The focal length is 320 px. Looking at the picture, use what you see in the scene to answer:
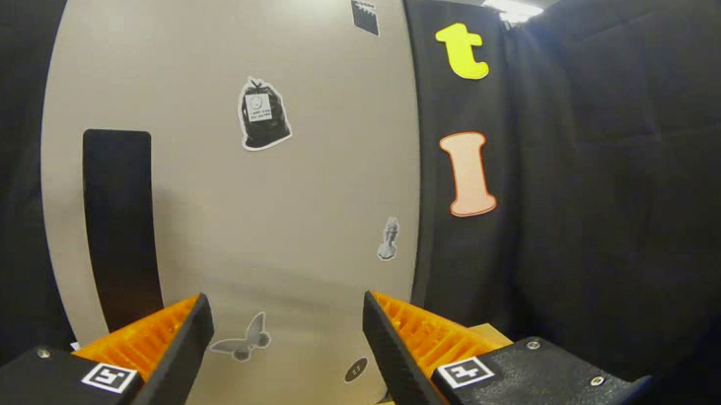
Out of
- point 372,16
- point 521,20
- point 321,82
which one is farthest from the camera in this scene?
point 521,20

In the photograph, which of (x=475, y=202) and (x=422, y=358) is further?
(x=475, y=202)

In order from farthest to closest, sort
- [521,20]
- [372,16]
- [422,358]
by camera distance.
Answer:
[521,20], [372,16], [422,358]

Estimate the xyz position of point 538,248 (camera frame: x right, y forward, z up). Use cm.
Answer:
(60.4, 94.2, -19.4)

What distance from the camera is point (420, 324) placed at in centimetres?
12.4

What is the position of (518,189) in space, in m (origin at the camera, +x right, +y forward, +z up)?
(0.564, 1.030, 0.029)

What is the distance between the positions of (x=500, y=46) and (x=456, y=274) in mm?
986

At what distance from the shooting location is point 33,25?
0.528 meters

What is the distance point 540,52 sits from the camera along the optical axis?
3.034 ft

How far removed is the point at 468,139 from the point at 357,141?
2.799 ft

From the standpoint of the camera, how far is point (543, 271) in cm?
90.7

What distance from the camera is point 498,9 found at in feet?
3.528

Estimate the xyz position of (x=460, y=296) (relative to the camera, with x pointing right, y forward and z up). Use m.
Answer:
(0.346, 0.996, -0.359)

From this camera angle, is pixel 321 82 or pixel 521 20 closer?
pixel 321 82

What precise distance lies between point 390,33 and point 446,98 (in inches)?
30.87

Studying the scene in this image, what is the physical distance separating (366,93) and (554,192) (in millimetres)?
905

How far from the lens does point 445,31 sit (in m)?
1.048

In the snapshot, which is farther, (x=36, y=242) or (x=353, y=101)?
(x=36, y=242)

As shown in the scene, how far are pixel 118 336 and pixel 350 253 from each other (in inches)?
8.35

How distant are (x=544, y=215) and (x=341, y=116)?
0.945 metres

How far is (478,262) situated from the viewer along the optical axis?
3.291 feet

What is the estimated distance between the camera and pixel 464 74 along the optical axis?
104.0 cm

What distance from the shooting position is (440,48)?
3.409 ft
